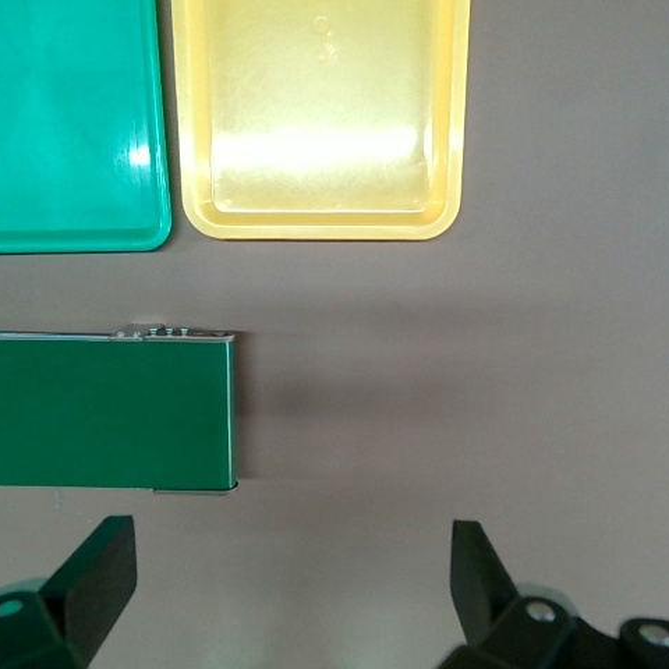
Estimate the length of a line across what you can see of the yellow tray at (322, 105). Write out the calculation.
Physical size ≈ 26.2 cm
Opposite edges: (180, 119), (463, 119)
Size in pixels = 463 - 180 = 283 px
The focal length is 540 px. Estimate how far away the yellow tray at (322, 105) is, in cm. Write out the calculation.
Depth = focal length · physical size / size in pixels = 540 · 26.2 / 283 = 50.0 cm
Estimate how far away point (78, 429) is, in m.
0.517
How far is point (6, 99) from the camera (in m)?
0.518
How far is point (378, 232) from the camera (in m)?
0.522
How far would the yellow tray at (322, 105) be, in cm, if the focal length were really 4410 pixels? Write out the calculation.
Depth = focal length · physical size / size in pixels = 4410 · 26.2 / 283 = 408.3 cm
